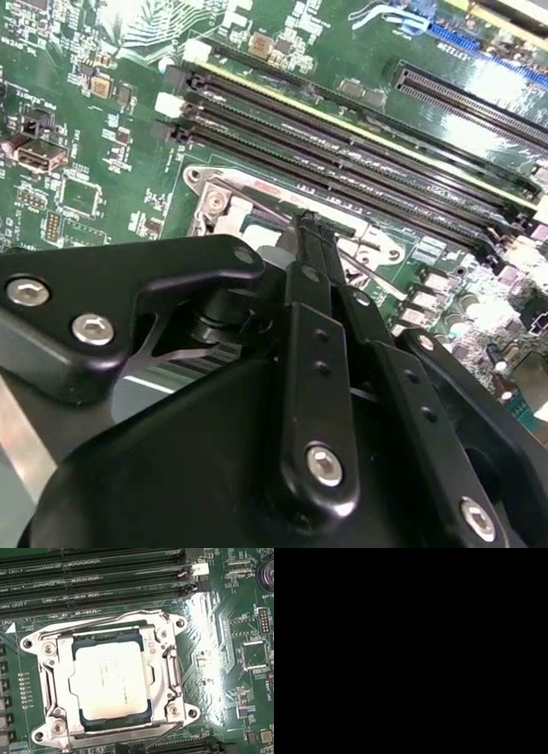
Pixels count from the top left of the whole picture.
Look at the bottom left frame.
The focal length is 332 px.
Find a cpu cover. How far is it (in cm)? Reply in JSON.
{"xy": [166, 673], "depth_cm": 19.9}
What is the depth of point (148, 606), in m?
0.205
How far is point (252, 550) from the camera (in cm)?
21.3
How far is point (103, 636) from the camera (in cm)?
19.8
